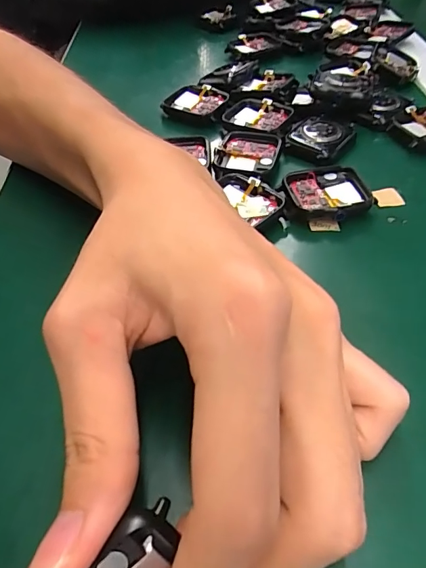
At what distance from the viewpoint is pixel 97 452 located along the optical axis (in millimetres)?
111

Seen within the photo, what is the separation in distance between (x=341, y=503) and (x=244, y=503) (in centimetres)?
2.6

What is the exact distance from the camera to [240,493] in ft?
0.307

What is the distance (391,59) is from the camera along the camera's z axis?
0.336 metres

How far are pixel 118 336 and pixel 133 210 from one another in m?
0.045

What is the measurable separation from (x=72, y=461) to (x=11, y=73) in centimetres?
22.5

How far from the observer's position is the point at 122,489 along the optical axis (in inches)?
4.22

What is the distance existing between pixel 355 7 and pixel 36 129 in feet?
1.219

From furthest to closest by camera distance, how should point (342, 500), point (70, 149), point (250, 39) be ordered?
1. point (250, 39)
2. point (70, 149)
3. point (342, 500)

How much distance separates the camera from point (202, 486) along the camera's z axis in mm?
97

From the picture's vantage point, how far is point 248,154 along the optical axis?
0.869 ft

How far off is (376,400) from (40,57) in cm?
26.1

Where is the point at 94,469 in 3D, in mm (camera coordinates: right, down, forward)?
(-29, 45, 109)

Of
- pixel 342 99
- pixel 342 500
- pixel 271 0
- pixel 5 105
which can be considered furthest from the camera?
pixel 271 0

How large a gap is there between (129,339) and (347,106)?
9.45 inches

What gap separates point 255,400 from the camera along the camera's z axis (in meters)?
0.098

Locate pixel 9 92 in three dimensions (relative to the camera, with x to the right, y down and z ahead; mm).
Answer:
(-113, -107, 238)

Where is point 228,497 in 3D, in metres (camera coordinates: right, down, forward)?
(0.003, 0.045, 0.094)

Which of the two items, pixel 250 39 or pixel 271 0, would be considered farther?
pixel 271 0

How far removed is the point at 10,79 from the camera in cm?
24.2

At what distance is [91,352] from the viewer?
0.395 ft

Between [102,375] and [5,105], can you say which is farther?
[5,105]

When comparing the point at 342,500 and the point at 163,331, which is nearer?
the point at 342,500
